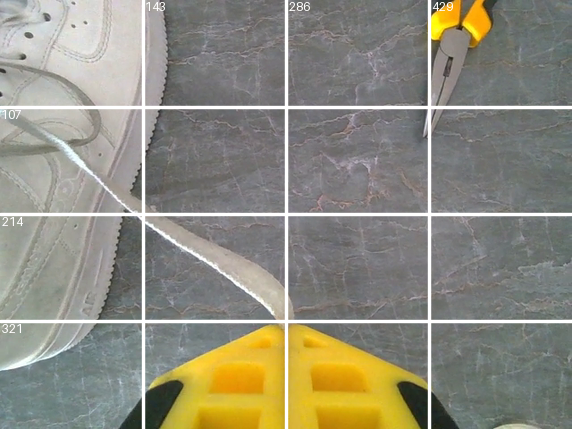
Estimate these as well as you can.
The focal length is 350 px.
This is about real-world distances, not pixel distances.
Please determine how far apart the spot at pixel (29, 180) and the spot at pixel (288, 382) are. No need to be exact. 18 centimeters
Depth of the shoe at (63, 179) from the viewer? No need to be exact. 19 centimeters
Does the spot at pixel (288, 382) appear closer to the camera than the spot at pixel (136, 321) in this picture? Yes
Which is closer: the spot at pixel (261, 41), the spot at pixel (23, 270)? The spot at pixel (23, 270)
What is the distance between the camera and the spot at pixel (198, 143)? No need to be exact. 24 centimeters
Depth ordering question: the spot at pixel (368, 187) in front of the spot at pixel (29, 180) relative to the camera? No
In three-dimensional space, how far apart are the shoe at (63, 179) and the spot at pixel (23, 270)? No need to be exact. 5 centimeters
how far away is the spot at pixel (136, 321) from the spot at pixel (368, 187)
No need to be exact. 18 centimeters
